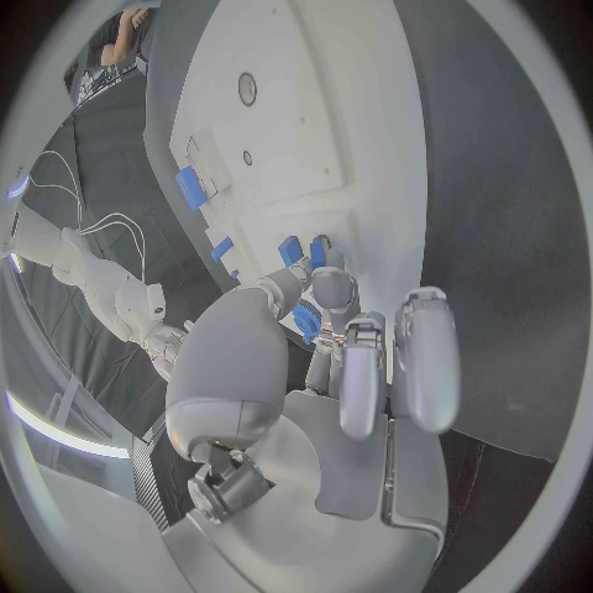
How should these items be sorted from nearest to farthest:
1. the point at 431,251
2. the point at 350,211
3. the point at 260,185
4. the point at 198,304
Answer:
the point at 431,251
the point at 350,211
the point at 260,185
the point at 198,304

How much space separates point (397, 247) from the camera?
0.103 m

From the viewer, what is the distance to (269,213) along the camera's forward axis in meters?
0.169

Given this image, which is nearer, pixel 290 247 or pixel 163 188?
pixel 290 247

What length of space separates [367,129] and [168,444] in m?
1.501

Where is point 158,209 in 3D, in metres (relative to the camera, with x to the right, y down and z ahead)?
(-0.851, -0.432, 0.745)

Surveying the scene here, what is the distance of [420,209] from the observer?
0.078m

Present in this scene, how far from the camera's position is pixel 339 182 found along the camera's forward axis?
0.314 ft

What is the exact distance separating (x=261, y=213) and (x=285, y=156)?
79mm

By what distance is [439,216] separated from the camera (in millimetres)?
74

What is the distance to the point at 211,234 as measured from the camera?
0.300 metres

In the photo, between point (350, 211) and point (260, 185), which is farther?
point (260, 185)

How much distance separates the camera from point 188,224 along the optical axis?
0.462m

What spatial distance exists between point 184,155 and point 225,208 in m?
0.126

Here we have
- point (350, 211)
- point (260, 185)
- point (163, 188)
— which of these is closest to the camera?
point (350, 211)

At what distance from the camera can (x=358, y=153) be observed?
8.3 centimetres

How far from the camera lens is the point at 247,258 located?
0.844 feet

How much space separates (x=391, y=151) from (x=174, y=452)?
142.5 cm

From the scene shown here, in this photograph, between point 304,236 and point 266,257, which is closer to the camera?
point 304,236

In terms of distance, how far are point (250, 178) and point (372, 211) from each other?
4.69 inches

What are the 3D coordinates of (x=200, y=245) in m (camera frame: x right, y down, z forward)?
(-0.336, -0.146, 0.500)

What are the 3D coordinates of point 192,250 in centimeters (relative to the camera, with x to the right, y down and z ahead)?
(-75.8, -27.4, 102.1)

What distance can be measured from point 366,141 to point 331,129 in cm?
2.1
